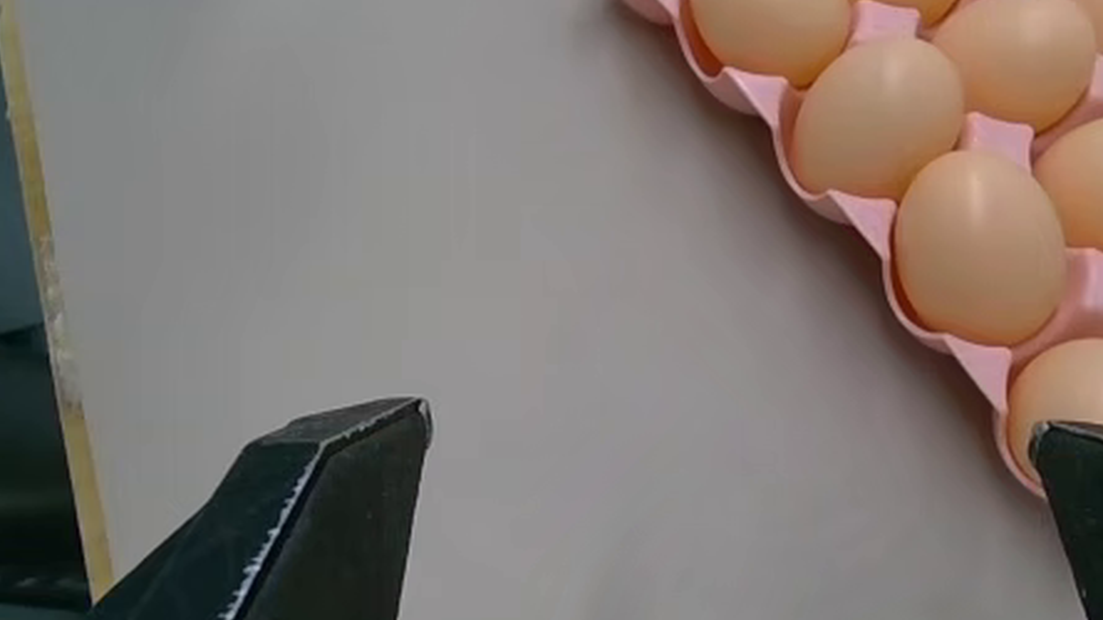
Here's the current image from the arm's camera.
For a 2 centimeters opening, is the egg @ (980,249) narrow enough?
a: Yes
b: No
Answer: b
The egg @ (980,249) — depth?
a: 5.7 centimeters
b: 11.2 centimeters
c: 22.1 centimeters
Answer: c
